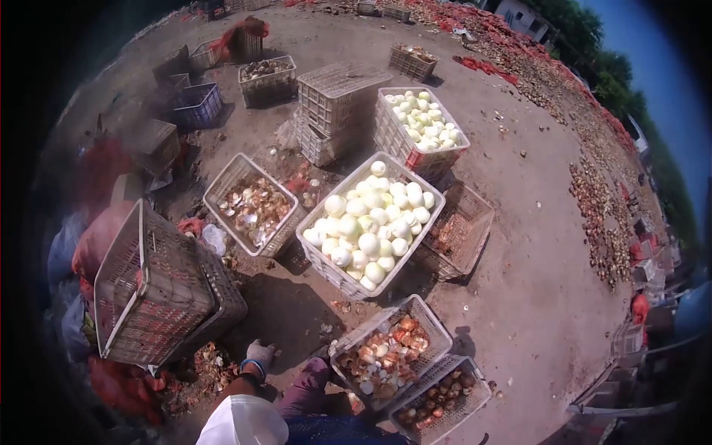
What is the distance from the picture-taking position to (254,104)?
4.968ft

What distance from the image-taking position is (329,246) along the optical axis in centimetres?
74.6

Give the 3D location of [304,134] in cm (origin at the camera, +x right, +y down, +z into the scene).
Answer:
(-44.8, -59.9, 130.1)

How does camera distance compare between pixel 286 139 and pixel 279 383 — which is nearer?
pixel 279 383

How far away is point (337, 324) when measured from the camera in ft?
3.862

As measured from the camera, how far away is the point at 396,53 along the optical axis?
2145mm

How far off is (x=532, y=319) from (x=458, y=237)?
3.166 feet

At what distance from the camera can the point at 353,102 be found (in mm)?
1133

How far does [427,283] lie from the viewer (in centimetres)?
133.9

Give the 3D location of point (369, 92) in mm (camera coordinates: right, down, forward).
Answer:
(-38, -788, 1143)

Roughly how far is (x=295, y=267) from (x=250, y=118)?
1313 mm

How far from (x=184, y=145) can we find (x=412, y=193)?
1879 mm

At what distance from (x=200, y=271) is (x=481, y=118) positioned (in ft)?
9.698

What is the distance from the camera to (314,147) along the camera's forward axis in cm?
131.3

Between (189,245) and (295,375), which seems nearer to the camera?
(189,245)

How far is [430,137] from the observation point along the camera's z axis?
1048mm

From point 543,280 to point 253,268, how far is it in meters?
2.255

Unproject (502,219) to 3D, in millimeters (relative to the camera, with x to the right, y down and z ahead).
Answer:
(1073, -86, 1729)

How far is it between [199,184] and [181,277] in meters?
1.150

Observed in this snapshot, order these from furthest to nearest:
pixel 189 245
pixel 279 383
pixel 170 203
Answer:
1. pixel 170 203
2. pixel 279 383
3. pixel 189 245

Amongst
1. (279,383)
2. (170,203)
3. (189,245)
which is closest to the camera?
(189,245)

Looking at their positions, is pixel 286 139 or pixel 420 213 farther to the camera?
pixel 286 139

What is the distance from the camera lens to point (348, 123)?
1253 millimetres
